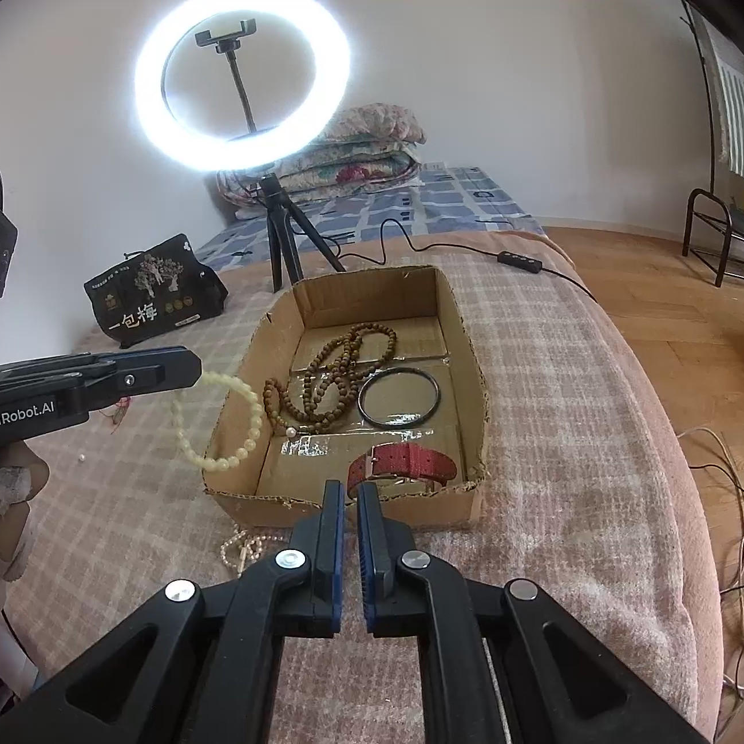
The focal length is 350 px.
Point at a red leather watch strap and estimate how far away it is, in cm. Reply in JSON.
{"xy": [408, 460], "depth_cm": 17.7}
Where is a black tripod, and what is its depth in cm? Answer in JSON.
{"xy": [273, 198], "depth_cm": 39.8}
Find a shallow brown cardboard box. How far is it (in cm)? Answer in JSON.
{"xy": [301, 469], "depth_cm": 26.1}
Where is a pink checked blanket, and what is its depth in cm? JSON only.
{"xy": [568, 456], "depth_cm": 21.4}
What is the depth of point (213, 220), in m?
1.134
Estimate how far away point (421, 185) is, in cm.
103.2
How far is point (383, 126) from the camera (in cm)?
84.7
